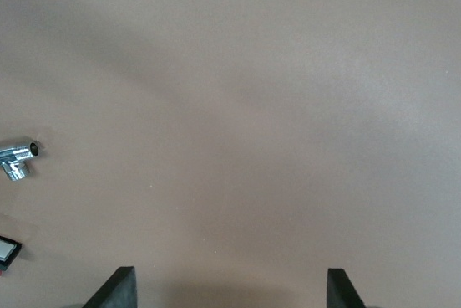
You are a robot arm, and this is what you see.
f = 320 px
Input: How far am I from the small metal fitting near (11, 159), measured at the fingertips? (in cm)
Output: 30
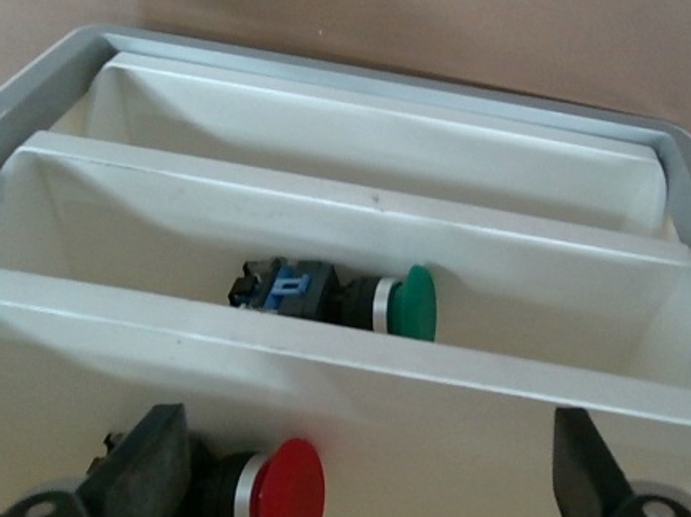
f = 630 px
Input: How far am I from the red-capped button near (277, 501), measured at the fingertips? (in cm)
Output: 5
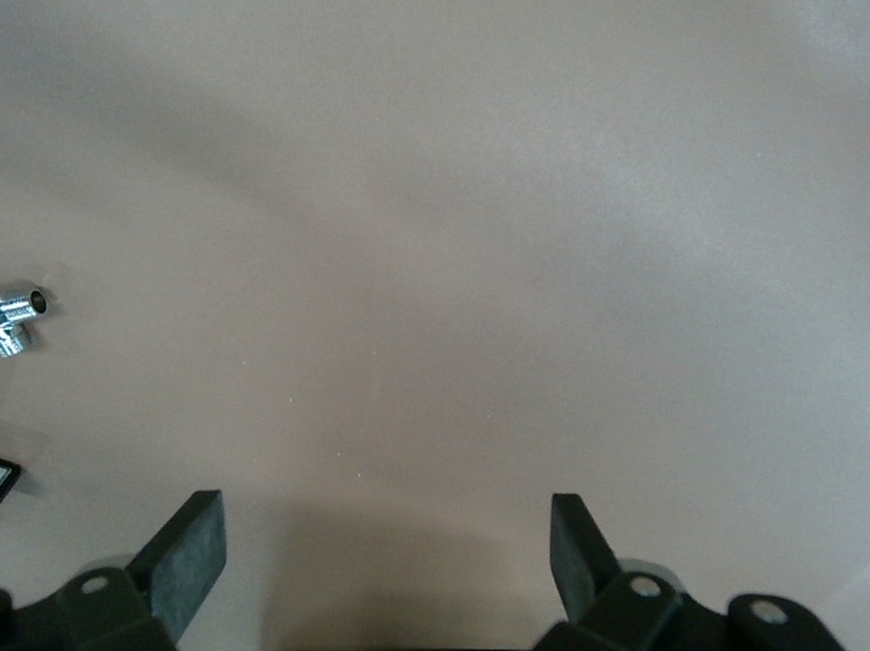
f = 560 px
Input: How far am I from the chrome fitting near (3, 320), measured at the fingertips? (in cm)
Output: 30
